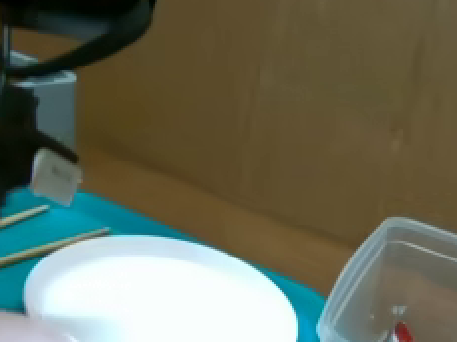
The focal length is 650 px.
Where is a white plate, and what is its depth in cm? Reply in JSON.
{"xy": [177, 319], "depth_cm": 45.3}
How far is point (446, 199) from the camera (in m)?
0.60
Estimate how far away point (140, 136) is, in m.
0.73
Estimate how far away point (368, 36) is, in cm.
58.5
